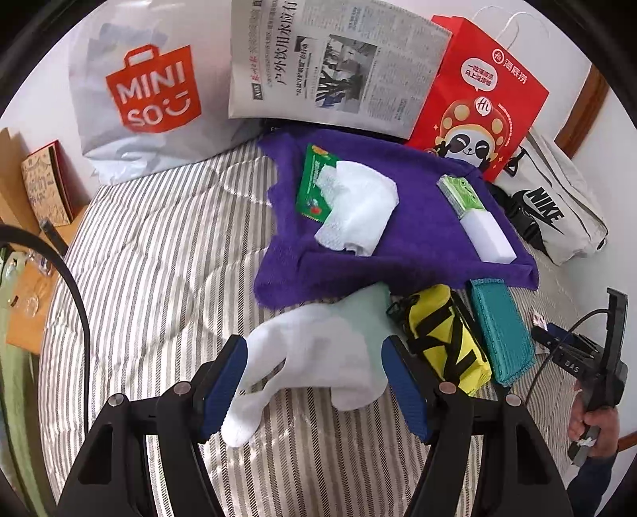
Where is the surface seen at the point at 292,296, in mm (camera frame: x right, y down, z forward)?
(-16, 15, 180)

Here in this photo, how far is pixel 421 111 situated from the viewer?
0.871ft

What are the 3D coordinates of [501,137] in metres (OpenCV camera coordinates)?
(0.322, -0.238, 0.276)

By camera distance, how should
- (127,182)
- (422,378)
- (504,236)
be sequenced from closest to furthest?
(422,378)
(127,182)
(504,236)

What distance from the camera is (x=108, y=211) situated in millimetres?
194

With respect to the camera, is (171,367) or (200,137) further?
(200,137)

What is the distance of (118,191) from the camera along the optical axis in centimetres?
21.0

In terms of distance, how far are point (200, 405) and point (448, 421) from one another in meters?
0.078

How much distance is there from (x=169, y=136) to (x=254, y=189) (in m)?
0.116

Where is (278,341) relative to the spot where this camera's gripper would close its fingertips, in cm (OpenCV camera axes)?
(-2.3, 0.7, 2.1)

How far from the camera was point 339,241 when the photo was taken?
0.206 m

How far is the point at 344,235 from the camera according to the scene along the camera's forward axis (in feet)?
0.660

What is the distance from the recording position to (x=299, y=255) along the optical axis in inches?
6.25

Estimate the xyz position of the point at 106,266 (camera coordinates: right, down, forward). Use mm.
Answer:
(-194, -9, 167)

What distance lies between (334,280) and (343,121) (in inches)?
8.74

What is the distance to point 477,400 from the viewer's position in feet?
0.217

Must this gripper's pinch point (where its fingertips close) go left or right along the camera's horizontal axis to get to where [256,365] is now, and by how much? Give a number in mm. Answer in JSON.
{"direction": "left", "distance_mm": 37}

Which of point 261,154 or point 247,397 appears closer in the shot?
point 247,397

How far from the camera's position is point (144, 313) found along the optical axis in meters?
0.157

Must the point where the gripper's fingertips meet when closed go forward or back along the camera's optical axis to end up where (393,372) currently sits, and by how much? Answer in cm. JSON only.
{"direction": "back", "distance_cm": 3.6}

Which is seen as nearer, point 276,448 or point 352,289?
point 276,448

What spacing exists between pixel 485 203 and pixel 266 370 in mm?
390

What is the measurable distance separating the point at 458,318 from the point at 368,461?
139 mm

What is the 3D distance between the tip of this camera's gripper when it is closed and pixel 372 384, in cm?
4.6

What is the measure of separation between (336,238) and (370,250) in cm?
3.8

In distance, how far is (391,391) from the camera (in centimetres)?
16.5

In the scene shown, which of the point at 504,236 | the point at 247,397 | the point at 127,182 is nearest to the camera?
the point at 247,397
